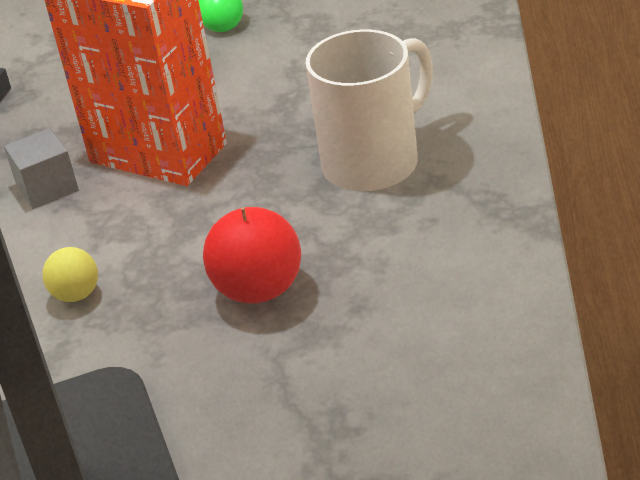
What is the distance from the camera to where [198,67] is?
1097 mm

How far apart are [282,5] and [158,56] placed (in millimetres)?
304

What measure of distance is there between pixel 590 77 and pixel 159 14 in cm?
150.7

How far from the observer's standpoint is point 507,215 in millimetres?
1046

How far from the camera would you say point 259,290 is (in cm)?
97.2

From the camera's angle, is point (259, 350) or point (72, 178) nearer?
point (259, 350)

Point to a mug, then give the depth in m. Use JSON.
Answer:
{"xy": [367, 111], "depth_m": 1.043}

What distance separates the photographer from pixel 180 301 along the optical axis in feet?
3.333

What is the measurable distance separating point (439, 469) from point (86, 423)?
23.2cm

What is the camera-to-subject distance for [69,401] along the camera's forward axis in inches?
36.87

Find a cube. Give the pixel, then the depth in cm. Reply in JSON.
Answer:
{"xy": [41, 168], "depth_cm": 110.7}

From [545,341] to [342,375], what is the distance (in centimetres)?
13.7

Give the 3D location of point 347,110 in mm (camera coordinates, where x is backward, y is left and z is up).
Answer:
(-1043, -20, 96)

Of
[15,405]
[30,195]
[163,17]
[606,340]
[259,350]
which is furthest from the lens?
[606,340]

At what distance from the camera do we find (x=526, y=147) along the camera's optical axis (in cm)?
110.8

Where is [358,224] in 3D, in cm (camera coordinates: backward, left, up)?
(-105.9, -2.9, 1.2)

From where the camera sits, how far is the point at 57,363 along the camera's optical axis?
981 millimetres

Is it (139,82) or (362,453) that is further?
(139,82)

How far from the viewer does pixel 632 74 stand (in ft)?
7.912
